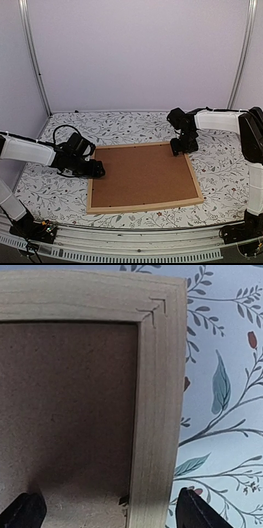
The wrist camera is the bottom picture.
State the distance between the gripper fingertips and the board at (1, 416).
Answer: 5.6 centimetres
